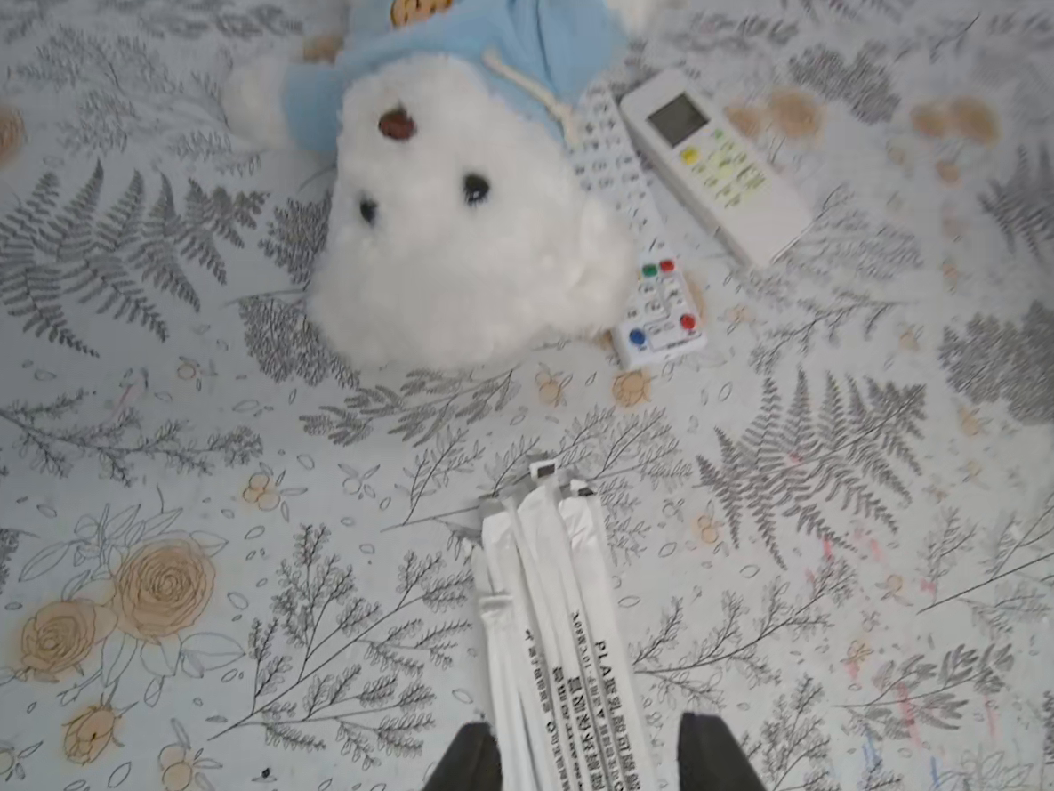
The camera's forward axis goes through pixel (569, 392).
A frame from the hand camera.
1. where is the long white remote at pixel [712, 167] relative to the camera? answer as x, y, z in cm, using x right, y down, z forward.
(7.7, -13.2, 36.1)
